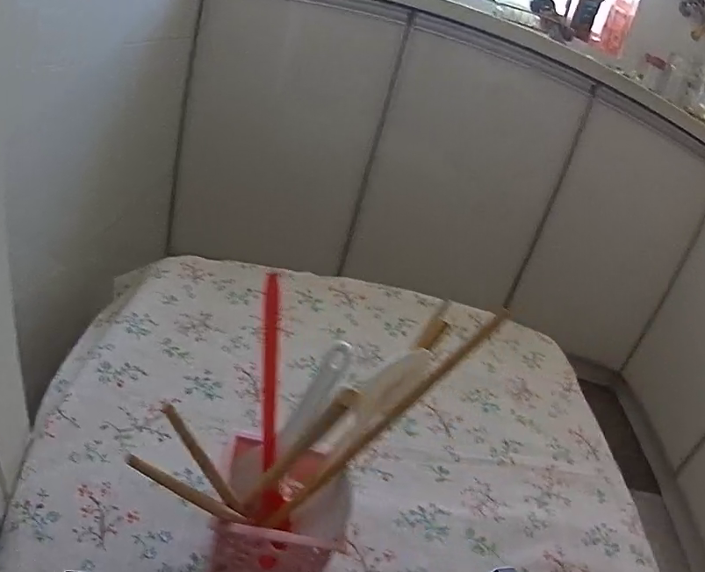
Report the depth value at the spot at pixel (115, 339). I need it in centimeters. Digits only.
49.6
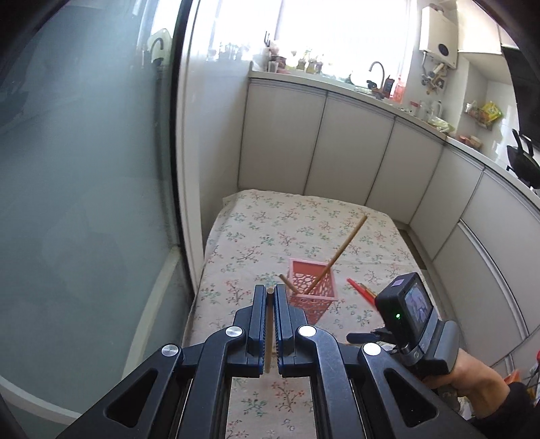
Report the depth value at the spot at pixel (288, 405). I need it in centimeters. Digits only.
24.2
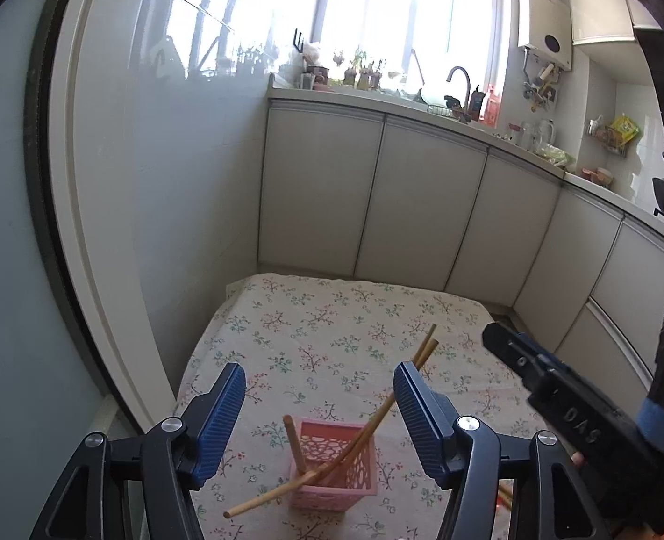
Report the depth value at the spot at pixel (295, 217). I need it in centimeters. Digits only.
107.1
